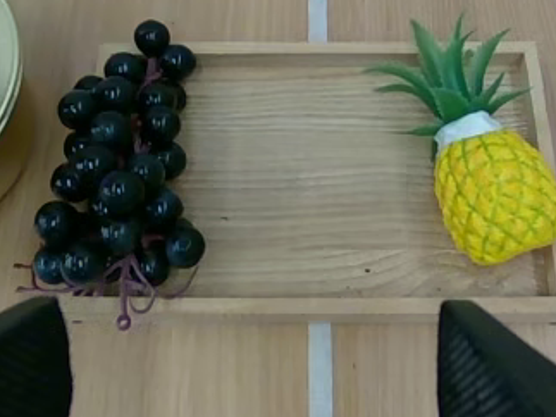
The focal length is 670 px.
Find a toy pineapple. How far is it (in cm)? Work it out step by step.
Pixel: (501, 197)
Opposite edges: (424, 27), (536, 247)
Size in the image = sqrt((536 - 424)^2 + (247 - 27)^2) = 247 px
Real size ≈ 12.5 cm
Depth = focal length * real size / size in the image = 670 * 12.5 / 247 = 33.9 cm
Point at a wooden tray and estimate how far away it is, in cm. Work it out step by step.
Pixel: (307, 192)
Opposite edges: (358, 45), (358, 319)
Size in the image = 319 - 45 = 274 px
Real size ≈ 15.8 cm
Depth = focal length * real size / size in the image = 670 * 15.8 / 274 = 38.6 cm
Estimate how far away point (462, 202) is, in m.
0.323
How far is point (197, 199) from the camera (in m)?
0.374
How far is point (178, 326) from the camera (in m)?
0.353
